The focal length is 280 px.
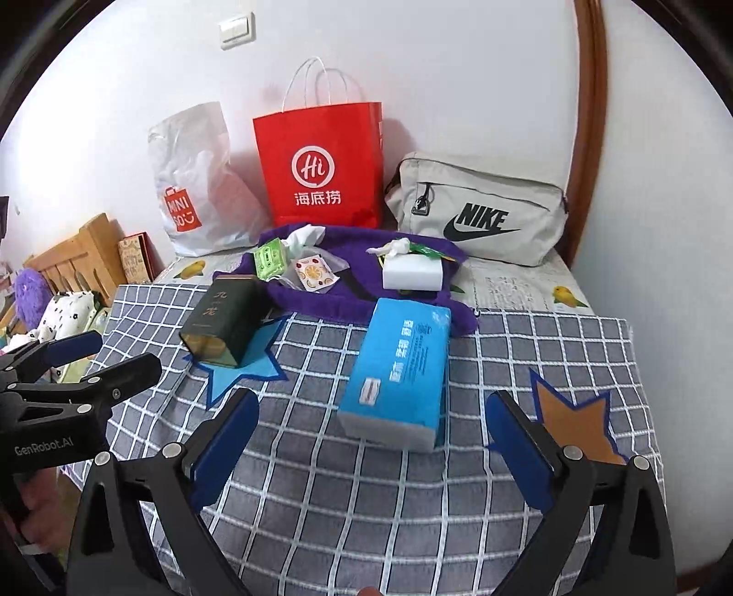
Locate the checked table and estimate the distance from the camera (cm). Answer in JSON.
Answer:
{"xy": [367, 504], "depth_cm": 21.2}

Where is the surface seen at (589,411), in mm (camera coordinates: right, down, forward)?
(265, 121, 254)

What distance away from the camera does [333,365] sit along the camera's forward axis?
33.5 cm

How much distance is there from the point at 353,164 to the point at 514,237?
0.321m

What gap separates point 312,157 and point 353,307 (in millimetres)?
306

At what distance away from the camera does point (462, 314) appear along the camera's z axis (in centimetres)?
36.2

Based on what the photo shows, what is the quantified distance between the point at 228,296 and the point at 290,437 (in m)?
0.202

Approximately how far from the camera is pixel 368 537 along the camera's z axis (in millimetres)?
184

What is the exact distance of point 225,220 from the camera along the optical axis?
49.0 centimetres

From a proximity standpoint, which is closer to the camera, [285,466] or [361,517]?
[361,517]

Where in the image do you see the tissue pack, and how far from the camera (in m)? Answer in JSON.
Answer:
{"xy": [396, 367], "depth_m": 0.258}

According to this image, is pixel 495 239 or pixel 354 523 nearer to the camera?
pixel 354 523

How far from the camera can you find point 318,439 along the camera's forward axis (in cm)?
26.1

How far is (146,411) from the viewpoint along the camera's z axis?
0.867 feet

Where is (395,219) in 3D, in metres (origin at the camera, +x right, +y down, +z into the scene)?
(0.049, -0.204, 0.596)

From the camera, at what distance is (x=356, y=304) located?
1.189 feet

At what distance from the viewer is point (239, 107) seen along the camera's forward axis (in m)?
0.476

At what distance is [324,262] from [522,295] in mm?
337

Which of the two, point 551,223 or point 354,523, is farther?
point 551,223
